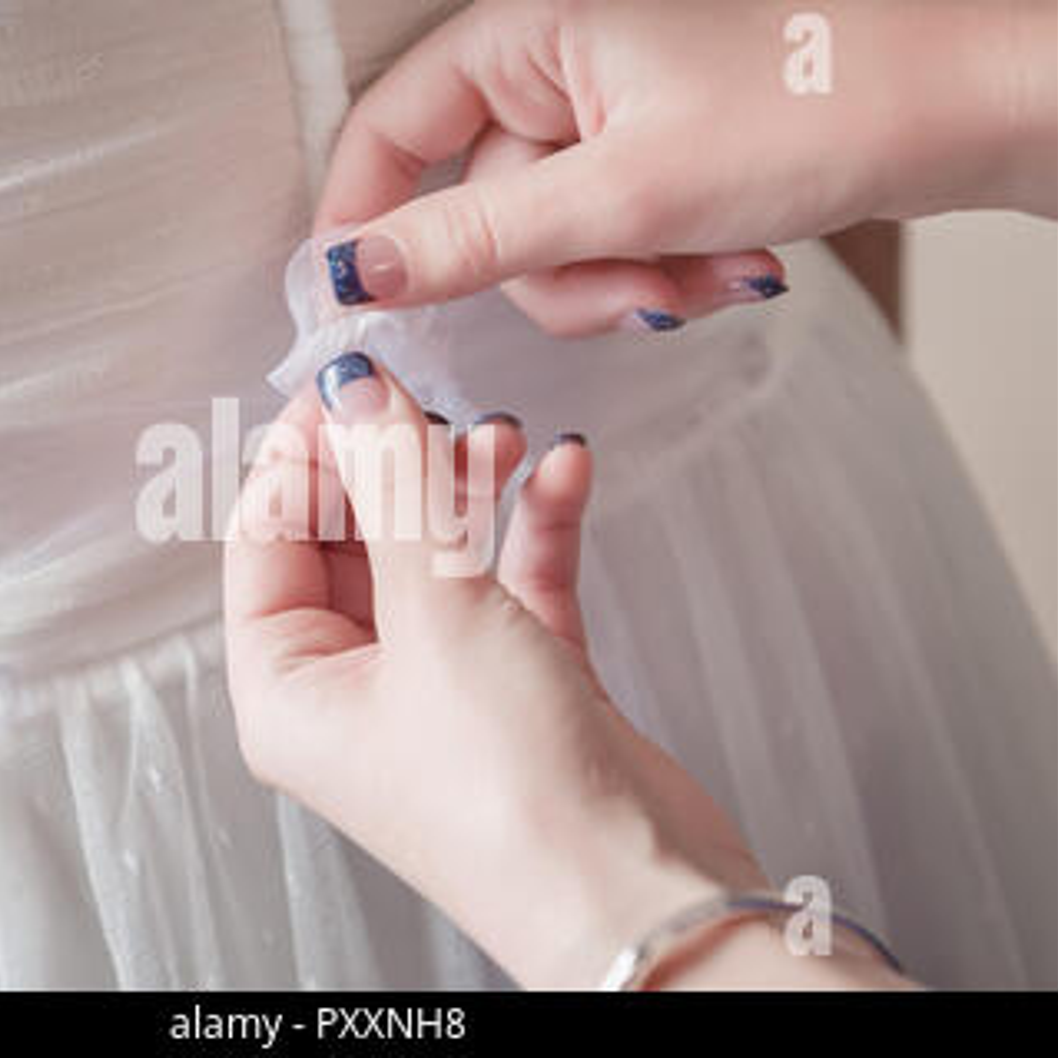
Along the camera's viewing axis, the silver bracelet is 458 millimeters out.
